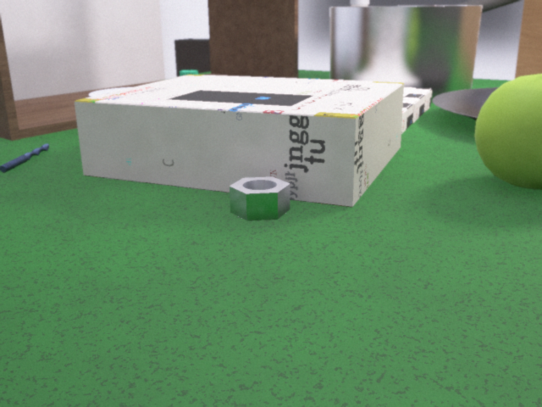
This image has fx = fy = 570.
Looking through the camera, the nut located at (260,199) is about 33.3 cm away.
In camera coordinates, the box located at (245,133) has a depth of 36.8 cm.
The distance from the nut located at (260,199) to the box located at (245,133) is 5.6 cm.
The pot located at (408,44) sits 69.4 cm from the camera.
